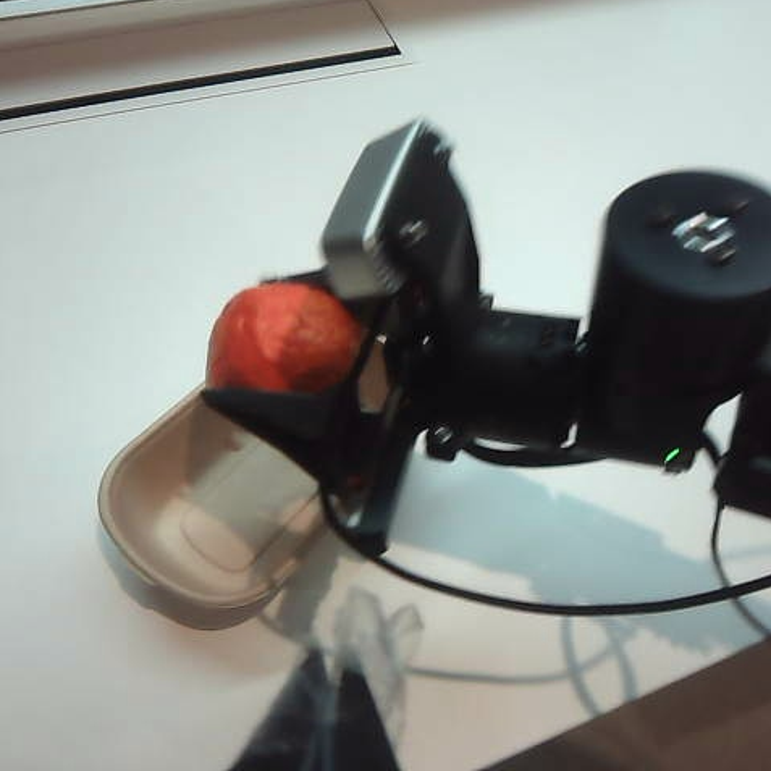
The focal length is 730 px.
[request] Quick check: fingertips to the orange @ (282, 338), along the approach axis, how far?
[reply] Around 8.7 in forward.
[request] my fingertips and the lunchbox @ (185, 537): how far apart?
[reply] 13.6 in.
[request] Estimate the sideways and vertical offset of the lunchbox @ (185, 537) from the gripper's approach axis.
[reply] Shift 4.5 in left and 7.8 in down.
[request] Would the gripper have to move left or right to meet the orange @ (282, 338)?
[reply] Left, as far as I can tell.
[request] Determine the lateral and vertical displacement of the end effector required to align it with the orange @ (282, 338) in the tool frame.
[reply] The gripper should go 1.7 in left and 2.2 in down.
